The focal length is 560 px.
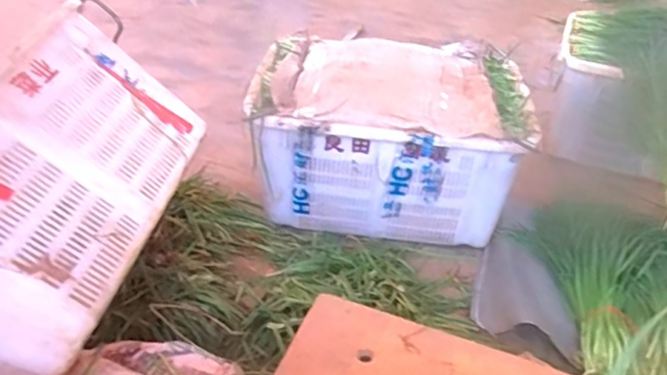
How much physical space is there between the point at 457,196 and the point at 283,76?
0.537 m

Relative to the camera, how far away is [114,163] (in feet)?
3.303

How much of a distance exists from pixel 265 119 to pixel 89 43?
0.397m

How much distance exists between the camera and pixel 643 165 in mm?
1709

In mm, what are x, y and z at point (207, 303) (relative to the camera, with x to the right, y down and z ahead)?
(-273, 251, 1201)

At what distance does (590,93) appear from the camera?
1704mm

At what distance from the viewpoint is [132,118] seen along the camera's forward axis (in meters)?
1.080

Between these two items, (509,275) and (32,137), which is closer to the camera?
(32,137)

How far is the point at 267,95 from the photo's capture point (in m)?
1.410

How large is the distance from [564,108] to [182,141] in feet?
4.063

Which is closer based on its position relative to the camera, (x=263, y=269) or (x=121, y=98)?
(x=121, y=98)

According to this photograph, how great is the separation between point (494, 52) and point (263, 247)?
2.813ft

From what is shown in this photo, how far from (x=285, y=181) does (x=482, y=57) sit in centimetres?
65.7

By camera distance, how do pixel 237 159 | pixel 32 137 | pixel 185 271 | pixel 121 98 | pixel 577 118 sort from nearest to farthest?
pixel 32 137
pixel 121 98
pixel 185 271
pixel 577 118
pixel 237 159

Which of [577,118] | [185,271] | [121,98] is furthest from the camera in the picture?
[577,118]

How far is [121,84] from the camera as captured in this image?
1.099 meters

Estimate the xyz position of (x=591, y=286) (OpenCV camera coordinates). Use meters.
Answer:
(0.595, 0.229, 1.284)

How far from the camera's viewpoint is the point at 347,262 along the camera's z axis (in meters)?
1.371

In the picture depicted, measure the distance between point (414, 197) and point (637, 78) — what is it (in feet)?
2.615

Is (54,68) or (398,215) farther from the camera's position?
(398,215)

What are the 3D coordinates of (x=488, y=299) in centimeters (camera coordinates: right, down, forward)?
(37.8, 27.2, 135.4)

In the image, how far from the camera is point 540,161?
1.930 m

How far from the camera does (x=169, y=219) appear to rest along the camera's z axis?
128.3cm
